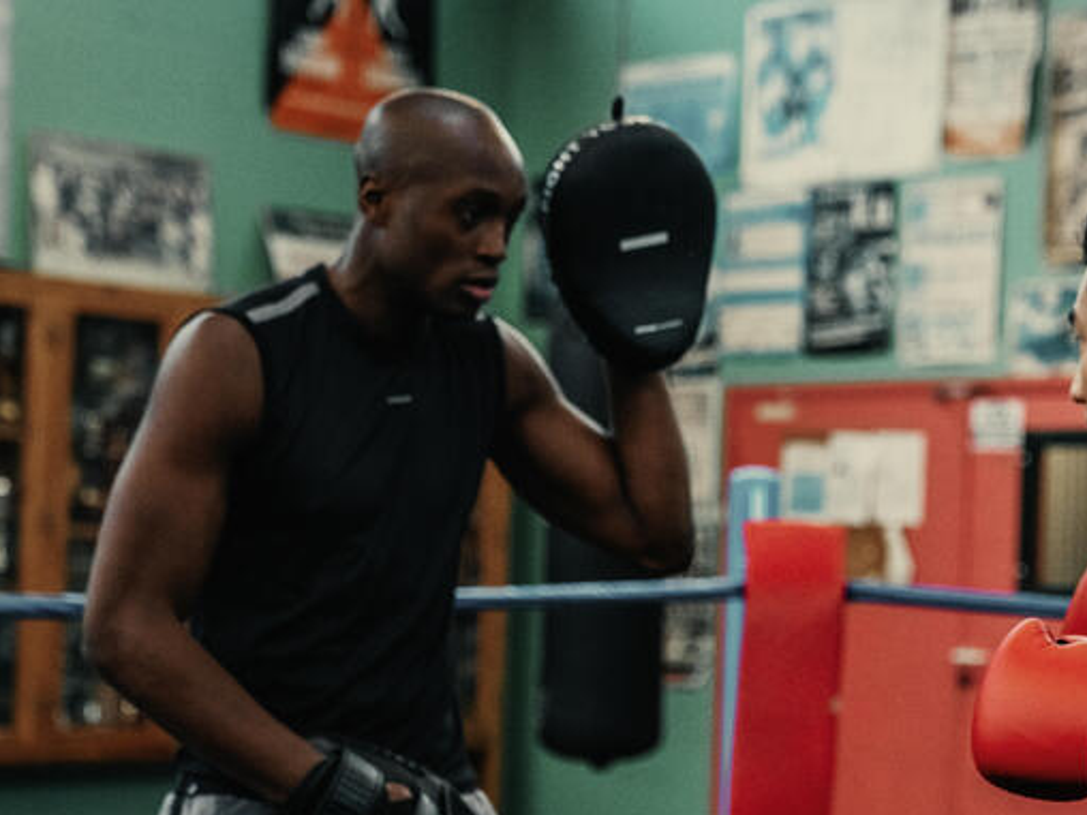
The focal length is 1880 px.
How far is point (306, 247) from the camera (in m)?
6.133
